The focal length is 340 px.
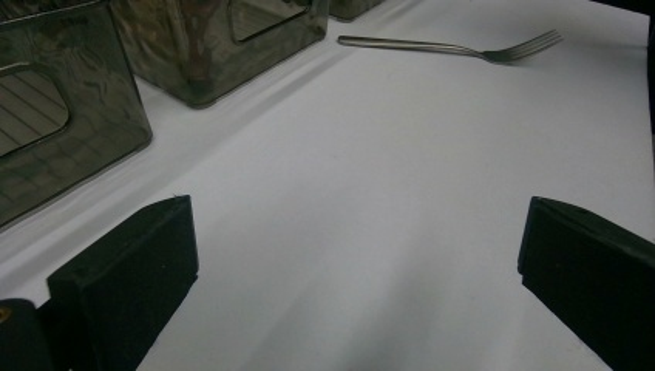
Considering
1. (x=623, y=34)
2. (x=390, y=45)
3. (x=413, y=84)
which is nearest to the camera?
(x=413, y=84)

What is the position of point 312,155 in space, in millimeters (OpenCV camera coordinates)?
(-9, -18, 199)

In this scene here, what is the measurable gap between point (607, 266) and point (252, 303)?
0.118 metres

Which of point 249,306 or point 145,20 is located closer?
point 249,306

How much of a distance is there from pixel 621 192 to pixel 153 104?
0.985ft

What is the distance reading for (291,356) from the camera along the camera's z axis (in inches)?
5.01

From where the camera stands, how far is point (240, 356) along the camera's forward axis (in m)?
0.125

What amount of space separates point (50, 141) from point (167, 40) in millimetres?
82

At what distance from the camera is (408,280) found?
6.02 inches

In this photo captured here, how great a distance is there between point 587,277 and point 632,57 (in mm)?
396

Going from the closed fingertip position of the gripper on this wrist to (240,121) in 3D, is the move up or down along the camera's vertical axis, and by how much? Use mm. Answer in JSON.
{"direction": "up", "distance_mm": 48}

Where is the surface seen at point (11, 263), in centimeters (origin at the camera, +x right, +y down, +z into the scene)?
(-13.2, 3.2, 13.9)

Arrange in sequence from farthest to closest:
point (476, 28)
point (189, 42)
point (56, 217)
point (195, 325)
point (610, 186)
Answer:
point (476, 28) > point (610, 186) > point (189, 42) > point (56, 217) > point (195, 325)

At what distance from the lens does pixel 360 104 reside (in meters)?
0.238

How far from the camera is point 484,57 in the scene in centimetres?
30.1

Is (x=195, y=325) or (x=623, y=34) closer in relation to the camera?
(x=195, y=325)

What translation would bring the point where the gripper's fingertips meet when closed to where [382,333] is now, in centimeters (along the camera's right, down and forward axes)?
(1.3, 5.3, 2.3)

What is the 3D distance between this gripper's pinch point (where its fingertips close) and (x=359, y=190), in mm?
72

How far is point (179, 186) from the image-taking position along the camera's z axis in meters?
0.174

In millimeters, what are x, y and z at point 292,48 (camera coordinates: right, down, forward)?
(-28, -108, 264)

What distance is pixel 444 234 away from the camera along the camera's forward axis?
0.172 m

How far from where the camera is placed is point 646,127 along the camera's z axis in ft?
0.840

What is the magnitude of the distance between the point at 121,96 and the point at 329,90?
13.4cm

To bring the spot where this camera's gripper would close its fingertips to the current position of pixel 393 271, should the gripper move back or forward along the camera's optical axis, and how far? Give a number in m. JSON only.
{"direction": "forward", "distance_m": 0.042}

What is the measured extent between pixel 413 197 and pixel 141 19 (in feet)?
0.601

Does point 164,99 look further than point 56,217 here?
Yes

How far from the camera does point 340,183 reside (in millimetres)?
187
